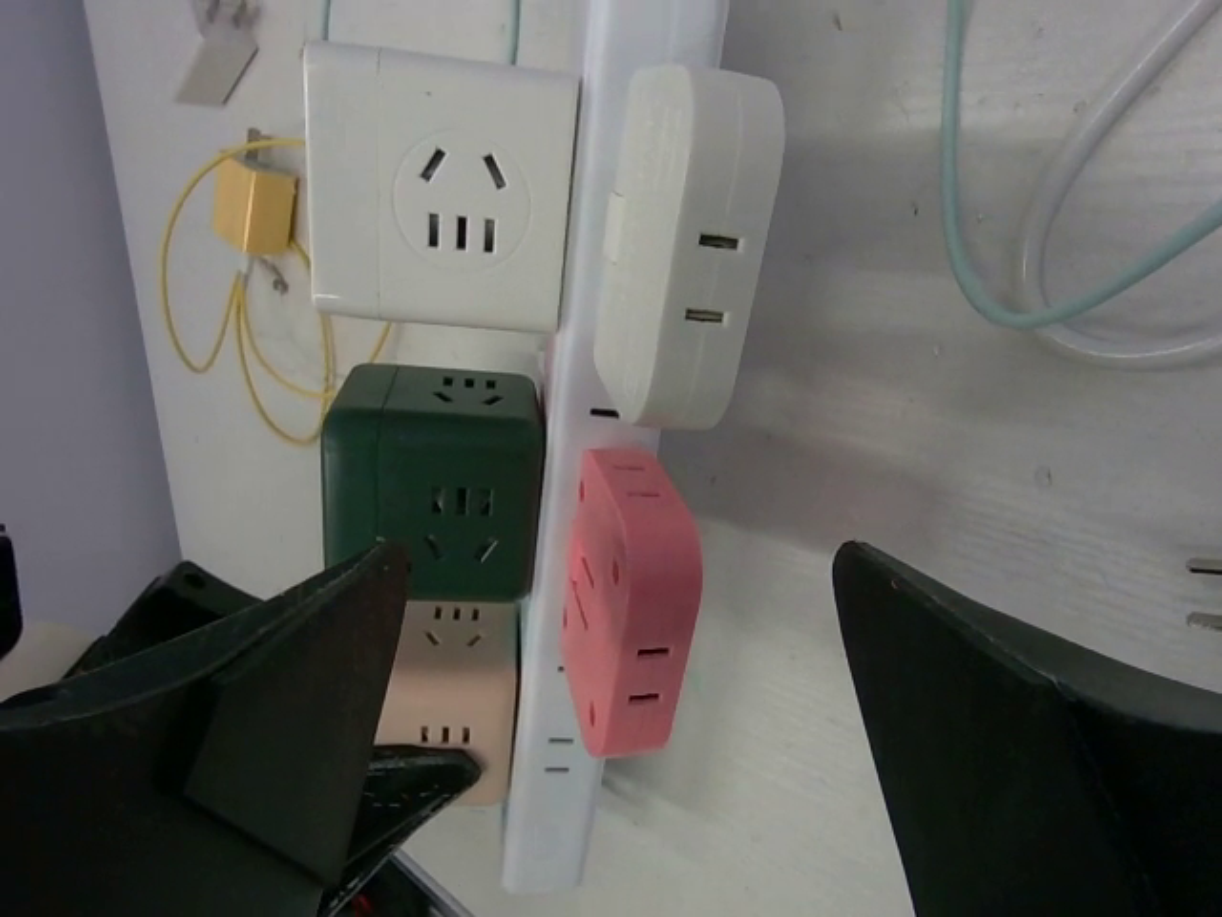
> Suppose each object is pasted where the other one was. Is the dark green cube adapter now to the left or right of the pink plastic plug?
right
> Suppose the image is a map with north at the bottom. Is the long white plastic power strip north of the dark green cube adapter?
no
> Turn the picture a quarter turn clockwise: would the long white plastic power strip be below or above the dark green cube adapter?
below
